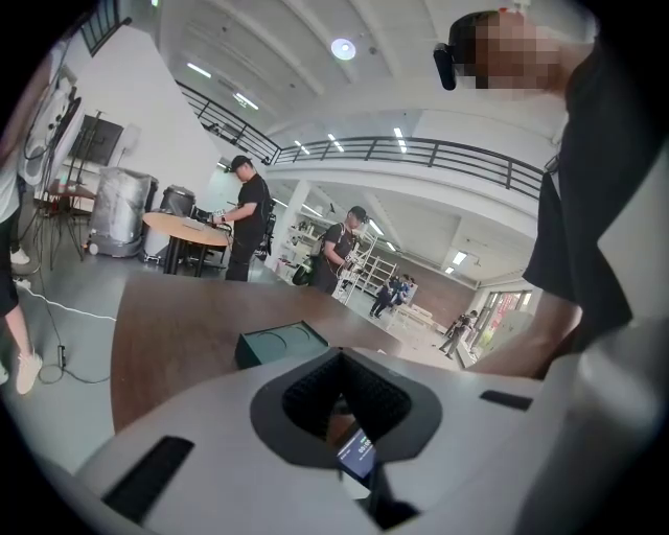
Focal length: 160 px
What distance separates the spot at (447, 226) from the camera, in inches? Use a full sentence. The range from the camera to the spot at (447, 226) is 117.4 in.
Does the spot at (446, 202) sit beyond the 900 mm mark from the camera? yes
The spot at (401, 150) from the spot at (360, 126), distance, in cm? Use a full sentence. The actual distance between the spot at (401, 150) and the spot at (360, 126) is close to 317.9 cm.
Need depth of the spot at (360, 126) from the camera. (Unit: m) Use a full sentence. The spot at (360, 126) appears at a camera distance of 4.257 m.
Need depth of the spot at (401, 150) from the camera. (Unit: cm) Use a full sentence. Measured from the camera, the spot at (401, 150) is 246.0 cm away.
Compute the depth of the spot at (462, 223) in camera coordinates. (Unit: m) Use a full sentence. Seen from the camera, the spot at (462, 223) lies at a depth of 2.038 m.
